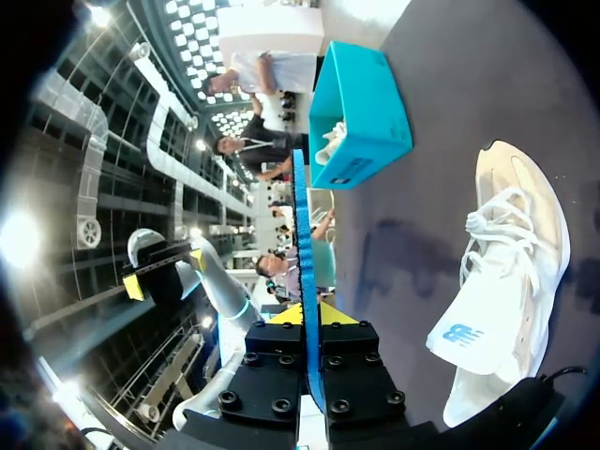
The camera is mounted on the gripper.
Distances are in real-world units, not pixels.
Query: What distance is there between point (x=438, y=115) and point (x=316, y=273)? No need to be exact.
Result: Approximately 1.3 m.
Query: As seen in the photo, which lies farther from the camera: point (x=172, y=337) or point (x=429, y=107)?
Result: Point (x=172, y=337).
Query: camera to point (x=226, y=120) longer than camera to point (x=438, y=115)? Answer yes or no.
Result: Yes.
Query: Please compute the straight-line distance between point (x=156, y=149) and point (x=226, y=120). No need to be exact.
Result: Approximately 3.0 m.
Query: What's the spatial distance between point (x=330, y=239) and point (x=172, y=337)? No need to be exact.
Result: Approximately 5.7 m.
Query: Of the two, point (x=330, y=239) and point (x=316, y=273), which one is farther back?
Result: Point (x=330, y=239).
Query: Camera distance of point (x=156, y=149)? No need to be exact.
Result: Approximately 3.6 m.
